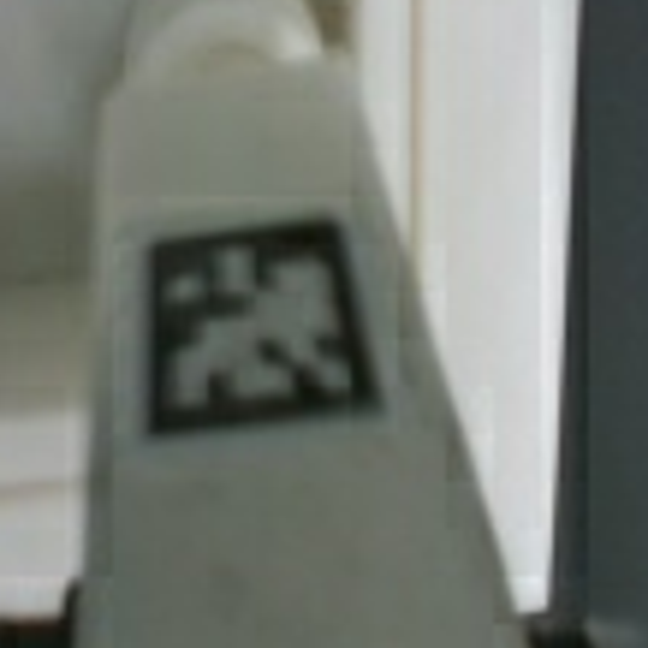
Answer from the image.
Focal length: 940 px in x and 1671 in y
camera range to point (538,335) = 14.2 cm
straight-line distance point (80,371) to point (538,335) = 7.0 cm
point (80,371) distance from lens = 14.7 cm
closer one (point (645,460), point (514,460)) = point (514,460)
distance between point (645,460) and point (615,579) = 1.5 cm
